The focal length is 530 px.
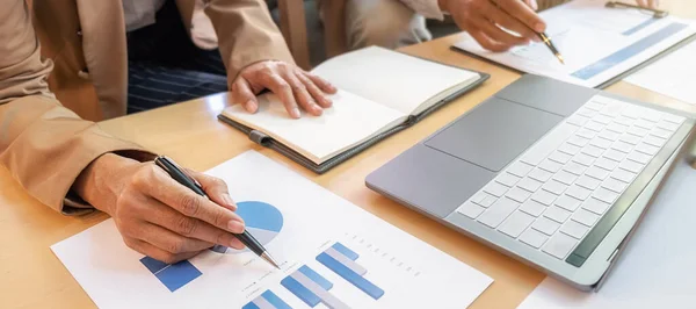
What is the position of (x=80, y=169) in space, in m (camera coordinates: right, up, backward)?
(-0.31, -0.02, -0.61)

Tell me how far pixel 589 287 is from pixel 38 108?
0.69 m

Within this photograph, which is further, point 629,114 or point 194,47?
point 194,47

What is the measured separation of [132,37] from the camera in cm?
122

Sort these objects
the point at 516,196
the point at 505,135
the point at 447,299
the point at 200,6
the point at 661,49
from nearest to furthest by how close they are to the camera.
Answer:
the point at 447,299, the point at 516,196, the point at 505,135, the point at 661,49, the point at 200,6

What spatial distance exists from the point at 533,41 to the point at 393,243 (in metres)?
0.59

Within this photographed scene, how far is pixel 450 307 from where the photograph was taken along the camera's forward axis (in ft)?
1.49

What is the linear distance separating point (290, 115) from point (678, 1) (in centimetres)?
93

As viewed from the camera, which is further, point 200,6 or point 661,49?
point 200,6

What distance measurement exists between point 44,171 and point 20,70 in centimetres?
21

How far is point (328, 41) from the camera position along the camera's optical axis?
4.37 ft

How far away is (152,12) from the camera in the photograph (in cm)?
118

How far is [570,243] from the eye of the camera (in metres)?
0.48

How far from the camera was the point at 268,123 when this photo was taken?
2.45ft

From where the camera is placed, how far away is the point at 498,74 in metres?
0.90

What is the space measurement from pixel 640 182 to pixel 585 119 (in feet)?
0.51

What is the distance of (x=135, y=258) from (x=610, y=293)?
1.47 ft

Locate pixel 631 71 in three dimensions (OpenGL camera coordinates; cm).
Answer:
(46, 13, -86)

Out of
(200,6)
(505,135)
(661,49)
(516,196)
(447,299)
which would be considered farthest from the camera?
(200,6)

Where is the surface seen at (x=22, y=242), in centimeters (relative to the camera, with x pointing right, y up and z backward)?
(-35, -9, -57)

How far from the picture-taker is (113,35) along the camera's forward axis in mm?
948

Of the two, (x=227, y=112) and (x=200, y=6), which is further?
(x=200, y=6)

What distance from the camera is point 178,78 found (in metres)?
1.15
